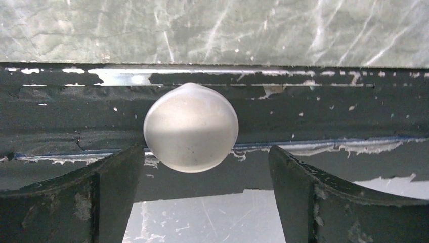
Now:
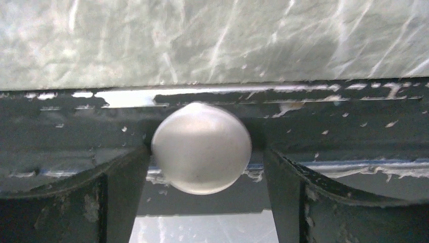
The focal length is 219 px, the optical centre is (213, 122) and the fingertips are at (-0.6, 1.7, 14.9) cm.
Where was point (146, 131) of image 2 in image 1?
[138, 111]
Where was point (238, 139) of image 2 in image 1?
[229, 120]
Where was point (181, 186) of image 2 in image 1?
[171, 167]
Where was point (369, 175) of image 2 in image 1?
[334, 152]
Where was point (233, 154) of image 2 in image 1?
[224, 135]
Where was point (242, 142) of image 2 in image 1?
[232, 123]
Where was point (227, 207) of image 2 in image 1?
[211, 189]
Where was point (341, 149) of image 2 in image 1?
[313, 130]
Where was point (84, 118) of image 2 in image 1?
[72, 95]
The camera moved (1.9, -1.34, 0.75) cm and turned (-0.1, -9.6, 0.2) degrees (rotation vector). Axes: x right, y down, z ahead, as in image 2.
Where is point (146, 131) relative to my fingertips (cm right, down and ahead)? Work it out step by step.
Match in image 1: (138, 111)
Lens distortion: small
With the camera's turn undone = (138, 111) rotated by (0.1, 9.6, -0.2) degrees = (177, 111)
Disparity in x = 177 - 146 = 31 px
Pixels from centre = 177 - 213 = -36 px
Depth = (focal length × move right - pixels from centre × move ahead) / disparity = (219 × 1.9 - (-36) × 0.75) / 31 = (416.1 - (-27)) / 31 = 443.1 / 31 = 14.3 cm
Right of the camera = (x - centre x) × depth / focal length = (146 - 213) × 14.3 / 219 = -4.4 cm
Down from the camera = (y - centre y) × depth / focal length = (131 - 122) × 14.3 / 219 = 0.6 cm
Offset = (right, down, depth) - fingertips = (-4.4, 0.6, 14.3) - (-0.6, 1.7, 14.9) = (-3.8, -1.1, -0.6) cm
Would the fingertips close on that exact spot? maybe
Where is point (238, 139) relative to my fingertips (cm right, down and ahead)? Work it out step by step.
Match in image 1: (229, 120)
Lens distortion: small
With the camera's turn undone = (229, 120) rotated by (0.1, 9.6, -0.2) degrees = (267, 119)
Disparity in x = 267 - 238 = 29 px
Pixels from centre = 267 - 213 = 54 px
Depth = (focal length × move right - pixels from centre × move ahead) / disparity = (219 × 1.9 - 54 × 0.75) / 29 = (416.1 - 40.5) / 29 = 375.6 / 29 = 13.0 cm
Right of the camera = (x - centre x) × depth / focal length = (238 - 213) × 13.0 / 219 = 1.5 cm
Down from the camera = (y - centre y) × depth / focal length = (139 - 122) × 13.0 / 219 = 1.0 cm
Offset = (right, down, depth) - fingertips = (1.5, 1.0, 13.0) - (-0.6, 1.7, 14.9) = (2.1, -0.7, -1.9) cm
Would the fingertips close on that exact spot? no
